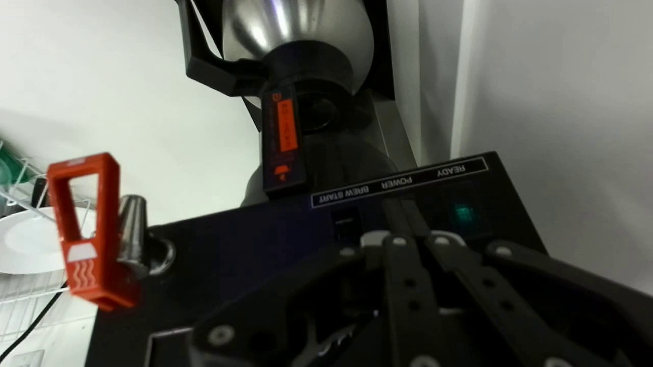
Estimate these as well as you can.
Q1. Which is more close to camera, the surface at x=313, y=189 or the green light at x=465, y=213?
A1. the green light at x=465, y=213

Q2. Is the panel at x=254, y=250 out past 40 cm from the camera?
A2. no

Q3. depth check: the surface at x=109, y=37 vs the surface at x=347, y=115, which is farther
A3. the surface at x=109, y=37

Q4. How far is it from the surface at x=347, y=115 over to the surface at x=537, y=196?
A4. approx. 19.0 cm

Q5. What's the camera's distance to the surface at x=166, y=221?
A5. approx. 81.7 cm

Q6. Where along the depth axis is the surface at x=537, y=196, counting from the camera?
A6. approx. 32.8 cm

